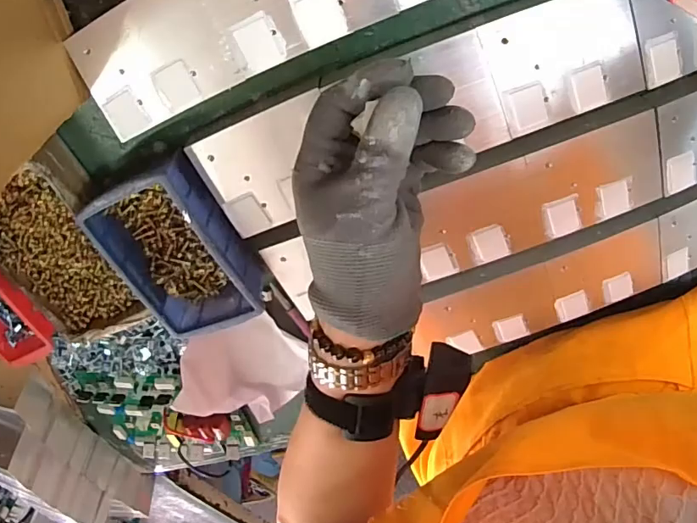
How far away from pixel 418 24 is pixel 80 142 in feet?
0.902

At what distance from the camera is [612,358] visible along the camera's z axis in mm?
394

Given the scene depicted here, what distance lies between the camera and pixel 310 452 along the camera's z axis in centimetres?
33.6

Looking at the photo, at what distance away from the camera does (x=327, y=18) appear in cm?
28.8

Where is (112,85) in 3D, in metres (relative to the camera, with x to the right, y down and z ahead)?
(-0.164, -0.112, 0.314)

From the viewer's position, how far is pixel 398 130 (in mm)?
239

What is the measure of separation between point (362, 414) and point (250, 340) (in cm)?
24.2

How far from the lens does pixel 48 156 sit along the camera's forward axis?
0.346 meters

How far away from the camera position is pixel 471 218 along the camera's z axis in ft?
1.253

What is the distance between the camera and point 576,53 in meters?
0.296

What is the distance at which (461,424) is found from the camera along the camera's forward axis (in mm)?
480

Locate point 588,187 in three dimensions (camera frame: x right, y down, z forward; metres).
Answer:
(0.182, -0.052, 0.363)

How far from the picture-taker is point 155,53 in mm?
303

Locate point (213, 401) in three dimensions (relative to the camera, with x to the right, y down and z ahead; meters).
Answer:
(-0.138, 0.146, 0.511)
